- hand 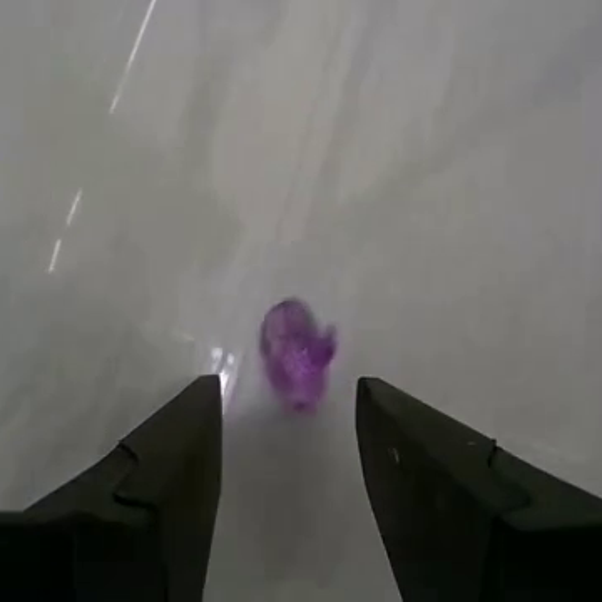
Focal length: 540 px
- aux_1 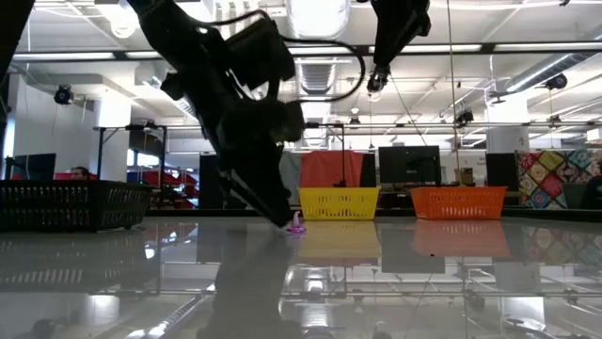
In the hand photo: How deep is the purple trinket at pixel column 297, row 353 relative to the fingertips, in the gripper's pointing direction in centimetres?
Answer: 1.8 centimeters.
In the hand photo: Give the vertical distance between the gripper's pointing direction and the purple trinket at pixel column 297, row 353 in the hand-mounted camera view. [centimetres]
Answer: Up 0.2 centimeters.
